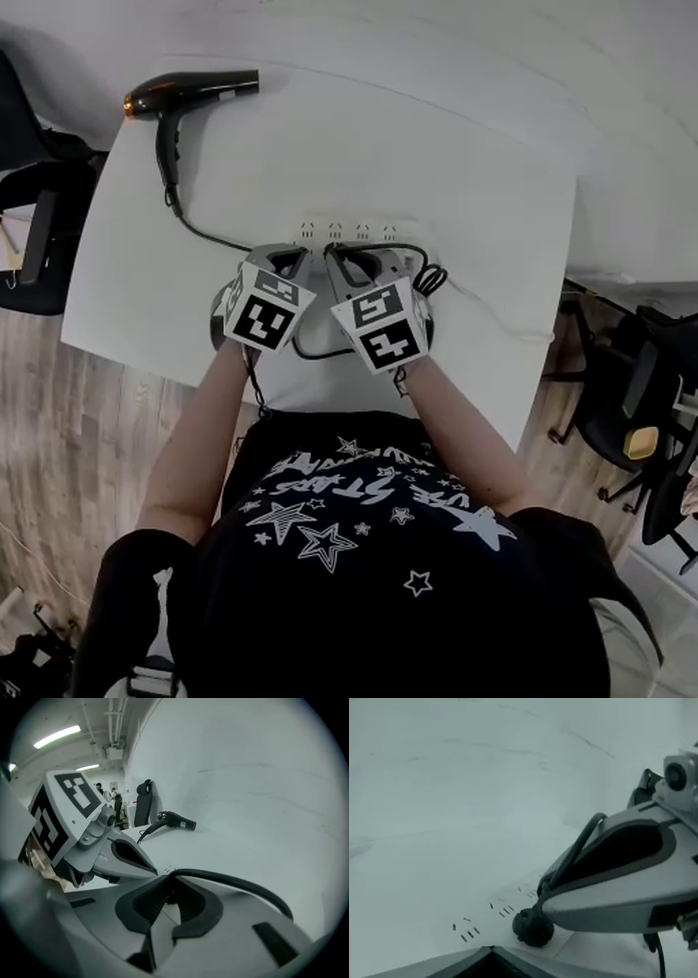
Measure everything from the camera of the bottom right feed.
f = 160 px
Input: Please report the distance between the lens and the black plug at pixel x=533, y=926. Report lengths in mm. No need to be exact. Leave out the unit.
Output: 116
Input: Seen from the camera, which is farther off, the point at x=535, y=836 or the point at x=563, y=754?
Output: point at x=563, y=754
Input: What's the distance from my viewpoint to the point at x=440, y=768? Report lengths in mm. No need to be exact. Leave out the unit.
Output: 327
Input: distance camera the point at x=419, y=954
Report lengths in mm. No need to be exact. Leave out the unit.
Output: 99
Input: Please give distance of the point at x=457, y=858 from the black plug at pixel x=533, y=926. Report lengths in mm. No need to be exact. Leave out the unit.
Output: 196
